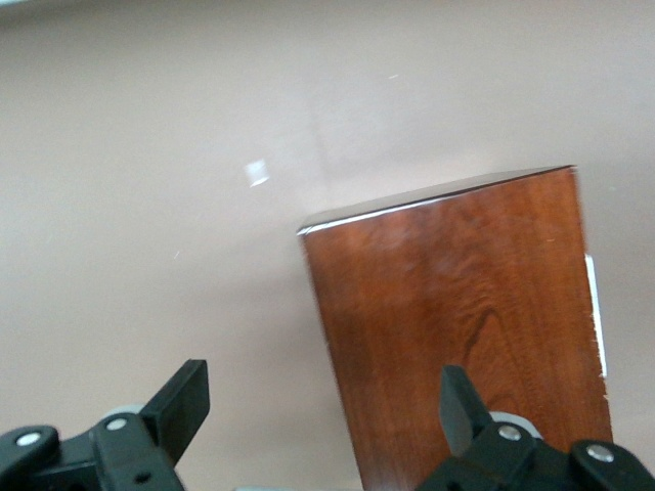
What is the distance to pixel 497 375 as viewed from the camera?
38.0 cm

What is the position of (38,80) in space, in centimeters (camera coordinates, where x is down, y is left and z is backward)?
(-23.1, 39.7, -53.5)

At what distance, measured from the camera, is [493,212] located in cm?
35.8

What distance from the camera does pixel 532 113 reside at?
54.8cm

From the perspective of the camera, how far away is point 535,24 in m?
0.531

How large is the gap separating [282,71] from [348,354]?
1.270 ft

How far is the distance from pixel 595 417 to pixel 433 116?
0.403 m

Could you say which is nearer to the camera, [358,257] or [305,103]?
[358,257]

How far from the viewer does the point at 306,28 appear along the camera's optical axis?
52.9cm

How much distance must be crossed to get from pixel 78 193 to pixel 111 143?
8.6 centimetres

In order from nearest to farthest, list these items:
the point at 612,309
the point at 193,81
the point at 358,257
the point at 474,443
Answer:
the point at 474,443
the point at 358,257
the point at 193,81
the point at 612,309

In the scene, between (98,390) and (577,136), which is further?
(98,390)

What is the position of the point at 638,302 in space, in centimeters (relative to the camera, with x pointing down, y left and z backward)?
(7.8, -46.0, -58.9)

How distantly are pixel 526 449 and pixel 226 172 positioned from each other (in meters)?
0.522

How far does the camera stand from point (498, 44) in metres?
0.534

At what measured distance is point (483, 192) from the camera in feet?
1.165

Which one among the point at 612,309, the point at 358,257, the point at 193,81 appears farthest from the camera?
the point at 612,309

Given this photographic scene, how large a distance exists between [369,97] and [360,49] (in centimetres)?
6.4

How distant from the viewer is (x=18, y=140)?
546 millimetres

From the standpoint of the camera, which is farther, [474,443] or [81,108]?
[81,108]

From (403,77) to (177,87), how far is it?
309mm

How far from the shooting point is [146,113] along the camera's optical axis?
1.779 ft

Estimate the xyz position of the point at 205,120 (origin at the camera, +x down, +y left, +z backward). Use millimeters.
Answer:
(-179, 173, -545)
